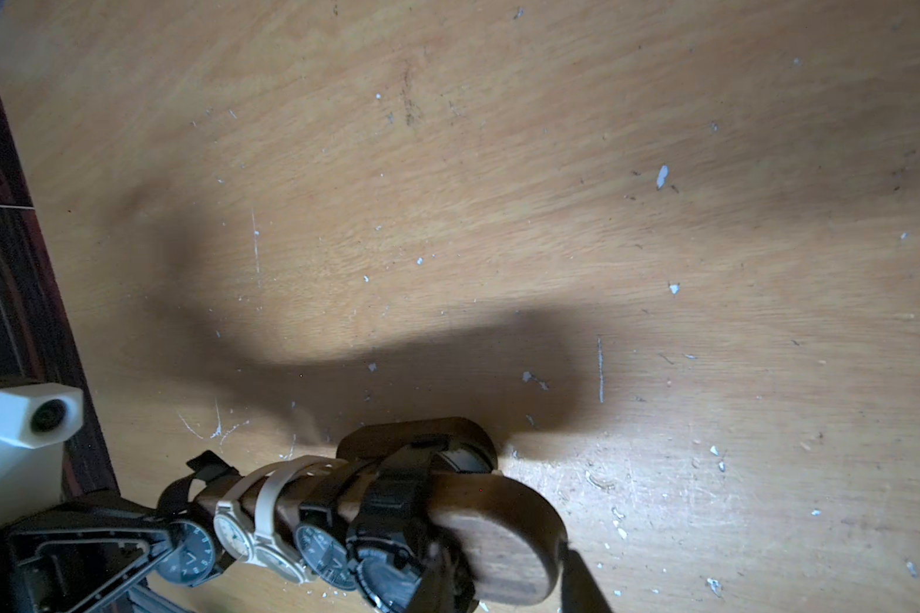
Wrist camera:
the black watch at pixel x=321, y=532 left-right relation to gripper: left
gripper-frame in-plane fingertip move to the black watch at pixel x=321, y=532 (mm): left 78, then down 58
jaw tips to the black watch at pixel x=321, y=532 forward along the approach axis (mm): 59
